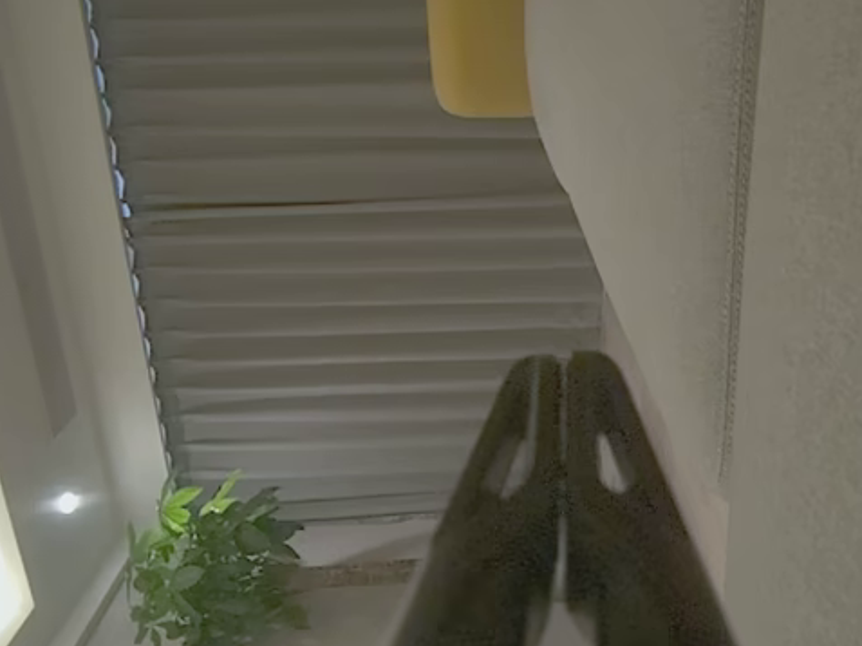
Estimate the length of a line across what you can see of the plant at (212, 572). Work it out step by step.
Actual span ≈ 69.7 cm
Opposite edges: (136, 638), (278, 517)
Apparent span = √((278 - 136)² + (638 - 517)²) = 187 px
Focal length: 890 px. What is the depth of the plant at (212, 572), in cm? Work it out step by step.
Depth = focal length × actual span / apparent span = 890 × 69.7 / 187 = 331.7 cm
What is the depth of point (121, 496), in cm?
426.0
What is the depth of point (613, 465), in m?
0.09
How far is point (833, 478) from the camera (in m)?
0.28
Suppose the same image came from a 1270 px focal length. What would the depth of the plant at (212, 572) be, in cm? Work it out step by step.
Depth = focal length × actual span / apparent span = 1270 × 69.7 / 187 = 473.4 cm
